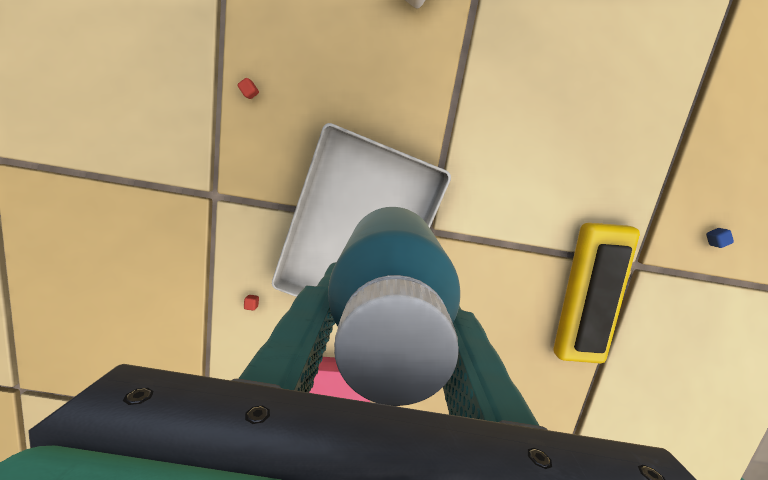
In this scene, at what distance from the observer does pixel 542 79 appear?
0.331 metres

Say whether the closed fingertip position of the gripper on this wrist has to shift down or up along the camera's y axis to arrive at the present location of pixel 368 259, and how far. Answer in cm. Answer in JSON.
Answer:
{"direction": "up", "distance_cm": 2.4}

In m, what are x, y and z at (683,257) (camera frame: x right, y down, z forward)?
(0.352, 0.021, 0.372)

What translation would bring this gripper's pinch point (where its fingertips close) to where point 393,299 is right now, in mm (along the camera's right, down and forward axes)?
(1, -14, -114)

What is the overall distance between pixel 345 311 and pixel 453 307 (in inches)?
1.96

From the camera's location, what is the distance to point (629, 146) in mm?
345

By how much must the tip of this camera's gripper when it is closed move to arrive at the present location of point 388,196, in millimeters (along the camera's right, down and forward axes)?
(3, -80, 151)

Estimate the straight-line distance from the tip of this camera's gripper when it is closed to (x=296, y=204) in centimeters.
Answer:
20.2

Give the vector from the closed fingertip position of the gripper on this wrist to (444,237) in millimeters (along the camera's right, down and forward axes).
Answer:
(70, -34, 170)

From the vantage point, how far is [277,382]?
8.8 centimetres

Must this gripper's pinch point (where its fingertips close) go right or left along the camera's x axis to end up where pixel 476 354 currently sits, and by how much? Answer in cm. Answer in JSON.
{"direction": "right", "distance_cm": 3.3}

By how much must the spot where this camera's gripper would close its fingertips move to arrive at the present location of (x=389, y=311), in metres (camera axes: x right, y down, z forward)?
(0.000, -0.010, -0.114)

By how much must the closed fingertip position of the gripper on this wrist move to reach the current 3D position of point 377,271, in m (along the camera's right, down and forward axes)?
(-0.004, -0.020, -0.089)

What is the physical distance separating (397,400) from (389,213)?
105 mm

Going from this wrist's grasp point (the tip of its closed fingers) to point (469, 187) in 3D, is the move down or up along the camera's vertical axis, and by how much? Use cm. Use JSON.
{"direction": "up", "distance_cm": 9.0}

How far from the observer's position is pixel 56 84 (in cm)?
33.8

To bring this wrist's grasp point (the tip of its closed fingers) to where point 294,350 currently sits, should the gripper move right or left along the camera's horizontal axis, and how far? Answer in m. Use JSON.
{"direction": "left", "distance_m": 0.031}

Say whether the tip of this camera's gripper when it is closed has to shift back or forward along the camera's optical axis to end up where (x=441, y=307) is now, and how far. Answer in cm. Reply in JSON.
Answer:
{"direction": "back", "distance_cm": 10.7}

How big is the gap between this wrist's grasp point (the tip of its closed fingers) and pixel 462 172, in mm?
201

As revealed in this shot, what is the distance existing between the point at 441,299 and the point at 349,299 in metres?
0.032
